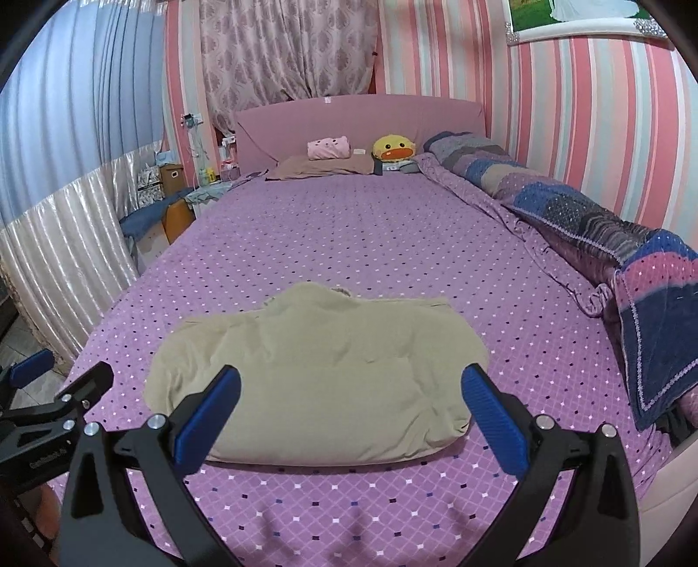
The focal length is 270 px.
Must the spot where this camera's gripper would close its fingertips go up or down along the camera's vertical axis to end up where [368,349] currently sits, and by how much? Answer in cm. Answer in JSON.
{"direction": "down", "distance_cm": 4.1}

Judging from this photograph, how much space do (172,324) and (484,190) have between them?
1.28m

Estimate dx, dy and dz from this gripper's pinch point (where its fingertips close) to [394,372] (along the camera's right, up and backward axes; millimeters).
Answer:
(57, -70, -188)

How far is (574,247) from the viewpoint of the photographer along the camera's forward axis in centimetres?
57.6

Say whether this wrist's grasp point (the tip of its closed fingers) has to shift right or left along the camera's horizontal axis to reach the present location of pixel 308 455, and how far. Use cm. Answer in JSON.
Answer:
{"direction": "left", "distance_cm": 4.8}

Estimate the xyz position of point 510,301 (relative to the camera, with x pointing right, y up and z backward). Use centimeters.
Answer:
(39.2, -3.6, -56.2)

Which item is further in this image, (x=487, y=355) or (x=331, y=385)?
(x=487, y=355)

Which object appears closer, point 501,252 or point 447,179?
point 501,252

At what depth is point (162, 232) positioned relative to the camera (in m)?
1.69

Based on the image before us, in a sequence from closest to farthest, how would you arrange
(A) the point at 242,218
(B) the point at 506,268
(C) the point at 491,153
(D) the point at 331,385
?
(D) the point at 331,385 → (B) the point at 506,268 → (A) the point at 242,218 → (C) the point at 491,153

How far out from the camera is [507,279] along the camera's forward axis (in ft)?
2.07

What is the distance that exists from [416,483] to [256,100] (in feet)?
7.57

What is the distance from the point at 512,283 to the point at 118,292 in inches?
78.57

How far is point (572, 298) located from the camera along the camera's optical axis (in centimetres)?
53.9

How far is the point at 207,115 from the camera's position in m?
1.66

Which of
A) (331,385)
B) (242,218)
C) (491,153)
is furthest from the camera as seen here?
(491,153)

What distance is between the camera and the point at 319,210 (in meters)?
1.07

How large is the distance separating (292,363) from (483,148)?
5.416ft

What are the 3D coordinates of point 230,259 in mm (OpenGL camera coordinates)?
(-370, 84, -792)

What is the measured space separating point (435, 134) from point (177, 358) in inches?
79.53

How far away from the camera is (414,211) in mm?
1022

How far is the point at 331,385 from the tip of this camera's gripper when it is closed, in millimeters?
189

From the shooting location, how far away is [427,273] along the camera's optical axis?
2.214 feet

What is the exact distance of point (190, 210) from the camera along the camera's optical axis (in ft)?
6.01

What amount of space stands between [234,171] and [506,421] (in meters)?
2.25

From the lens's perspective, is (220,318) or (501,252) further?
(501,252)

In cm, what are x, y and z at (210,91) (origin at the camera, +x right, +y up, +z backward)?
(-108.4, 154.1, -149.8)
